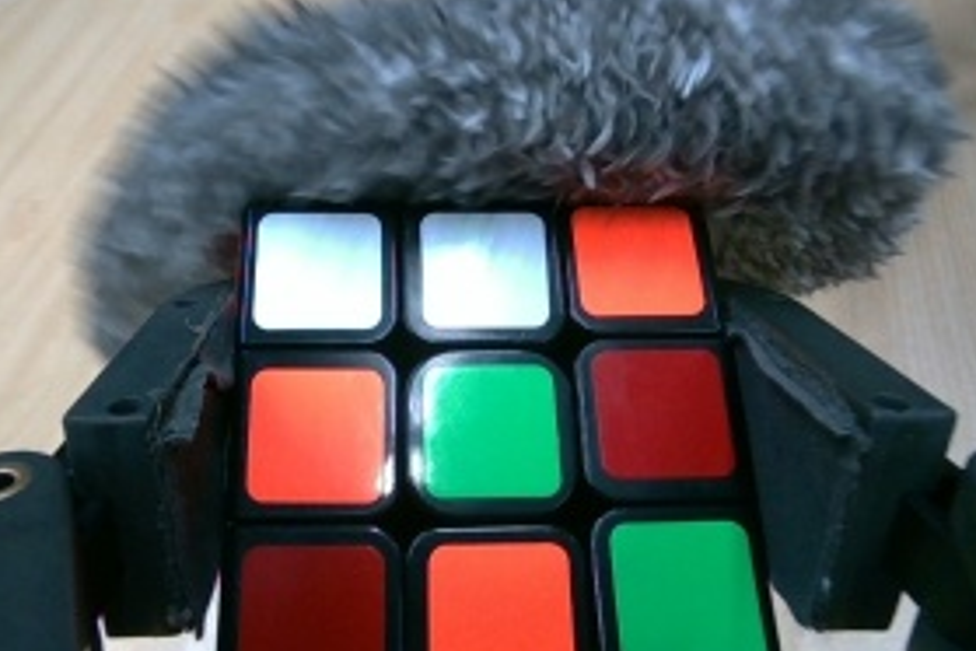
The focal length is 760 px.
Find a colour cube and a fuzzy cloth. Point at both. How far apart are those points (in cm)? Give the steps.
Colour cube: at (491, 544), depth: about 8.3 cm
Fuzzy cloth: at (687, 68), depth: about 10.1 cm
Difference in the image plane: about 6.5 cm
Depth difference = 10.1 - 8.3 = 1.8 cm
Straight-line distance = sqrt(difference in the image plane^2 + depth difference^2) = sqrt(6.5^2 + 1.8^2) = 6.7 cm
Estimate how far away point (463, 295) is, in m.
0.093
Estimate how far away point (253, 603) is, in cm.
8.1
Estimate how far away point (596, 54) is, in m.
0.098
